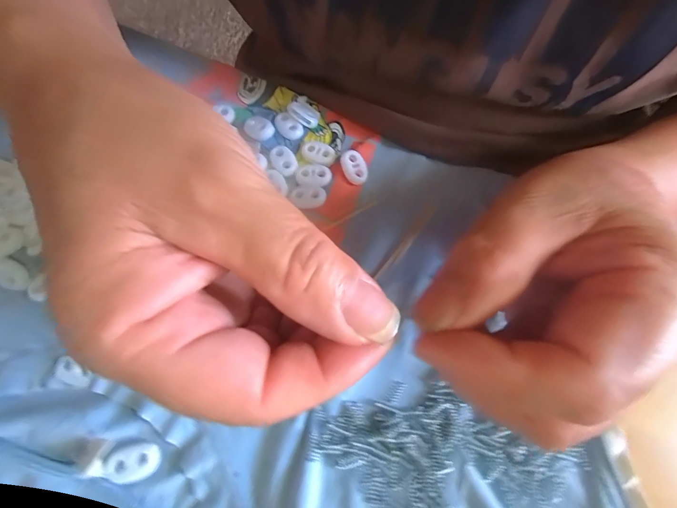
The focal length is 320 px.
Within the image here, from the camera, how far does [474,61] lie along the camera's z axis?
149 mm

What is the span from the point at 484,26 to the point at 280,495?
0.23 m

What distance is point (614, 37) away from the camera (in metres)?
0.13

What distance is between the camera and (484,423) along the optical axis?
15.6 cm

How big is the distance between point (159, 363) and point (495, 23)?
6.99 inches

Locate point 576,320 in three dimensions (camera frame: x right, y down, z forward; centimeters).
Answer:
(6.0, 1.7, 8.0)

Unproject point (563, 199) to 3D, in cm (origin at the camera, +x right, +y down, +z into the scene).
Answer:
(7.0, -1.7, 9.9)

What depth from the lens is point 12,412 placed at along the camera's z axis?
0.15 m

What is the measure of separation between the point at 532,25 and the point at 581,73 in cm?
3.4

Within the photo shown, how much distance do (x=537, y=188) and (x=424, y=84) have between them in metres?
0.09

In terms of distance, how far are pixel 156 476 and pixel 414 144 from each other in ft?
0.76

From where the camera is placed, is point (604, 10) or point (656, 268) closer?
point (656, 268)

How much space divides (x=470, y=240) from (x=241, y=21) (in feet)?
4.03

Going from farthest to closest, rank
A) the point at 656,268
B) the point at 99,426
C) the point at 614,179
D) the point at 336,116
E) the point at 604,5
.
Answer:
the point at 336,116
the point at 99,426
the point at 604,5
the point at 614,179
the point at 656,268

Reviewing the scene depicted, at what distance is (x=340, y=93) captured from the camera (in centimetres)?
20.3

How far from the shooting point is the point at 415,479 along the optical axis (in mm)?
149

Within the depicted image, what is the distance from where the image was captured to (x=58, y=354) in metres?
0.16

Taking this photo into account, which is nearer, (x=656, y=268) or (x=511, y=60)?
(x=656, y=268)

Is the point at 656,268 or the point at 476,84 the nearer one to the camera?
the point at 656,268

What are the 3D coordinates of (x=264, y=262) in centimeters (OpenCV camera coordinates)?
(-1.7, 0.2, 7.4)

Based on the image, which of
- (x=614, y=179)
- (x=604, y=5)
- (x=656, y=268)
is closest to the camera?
(x=656, y=268)

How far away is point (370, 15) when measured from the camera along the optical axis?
150 millimetres

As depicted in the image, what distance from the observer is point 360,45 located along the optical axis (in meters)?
0.16
